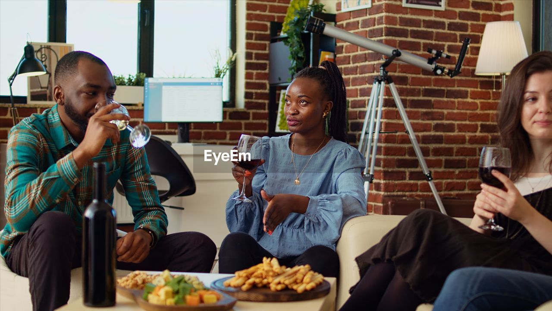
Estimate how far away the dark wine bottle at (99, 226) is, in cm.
116.1
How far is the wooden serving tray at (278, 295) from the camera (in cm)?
124.9
